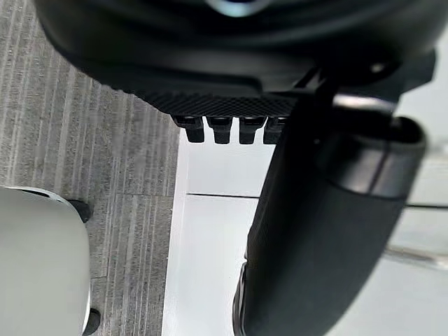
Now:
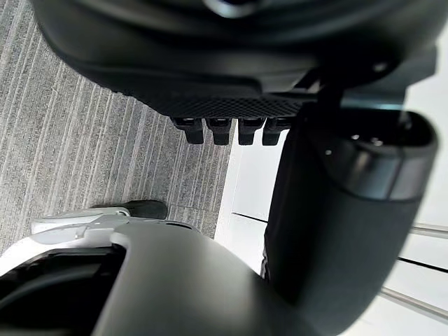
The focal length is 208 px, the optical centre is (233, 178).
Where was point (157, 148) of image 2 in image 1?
[91, 130]
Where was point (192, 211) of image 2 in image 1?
[143, 198]
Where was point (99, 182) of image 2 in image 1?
[22, 175]
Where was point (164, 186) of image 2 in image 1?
[104, 173]
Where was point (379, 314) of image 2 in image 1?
hidden
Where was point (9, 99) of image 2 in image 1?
out of view
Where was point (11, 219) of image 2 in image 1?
out of view
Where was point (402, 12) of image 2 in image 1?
on the gripper
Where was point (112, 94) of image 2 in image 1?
[26, 71]
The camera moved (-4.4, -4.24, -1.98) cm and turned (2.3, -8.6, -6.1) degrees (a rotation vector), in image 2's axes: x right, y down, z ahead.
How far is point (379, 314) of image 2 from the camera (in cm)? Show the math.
Match in image 1: hidden, so can't triangulate
Estimated depth ~ 20.4 cm
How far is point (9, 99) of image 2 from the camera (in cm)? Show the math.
Match in image 1: out of view, so can't triangulate
Estimated depth ~ 44.6 cm
